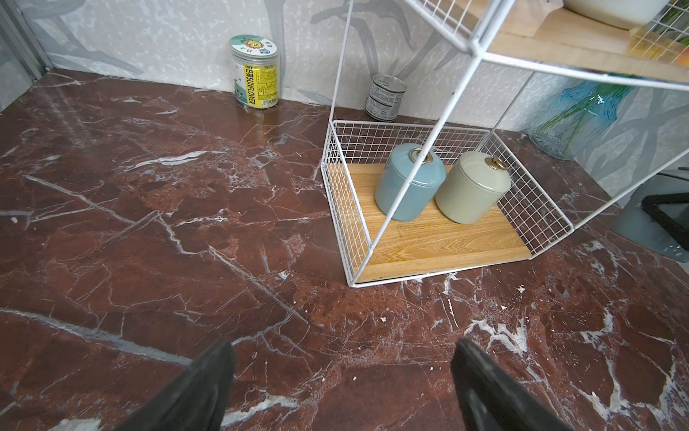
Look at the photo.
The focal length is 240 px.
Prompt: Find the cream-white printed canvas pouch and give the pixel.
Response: The camera can't see the cream-white printed canvas pouch from here.

Prompt: Find the blue-grey canister. Give the pixel, then the depth in centimeters.
Response: (424, 185), 29.4 centimetres

Prompt: Find a bottom board. Give the pixel, then the depth in centimeters.
Response: (439, 241), 34.5 centimetres

Prompt: does the spot at (619, 413) sit closer to the lens than the spot at (198, 350) does
(Y/N)
Response: N

Prompt: Find a silver can and give the pixel.
Response: (387, 96)

Prompt: quick check: the spot at (525, 152) or the spot at (311, 209) closer to cam? Use a full sentence.
Response: The nearer to the camera, of the spot at (525, 152) and the spot at (311, 209), is the spot at (311, 209).

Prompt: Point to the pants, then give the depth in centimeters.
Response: The camera can't see the pants from here.

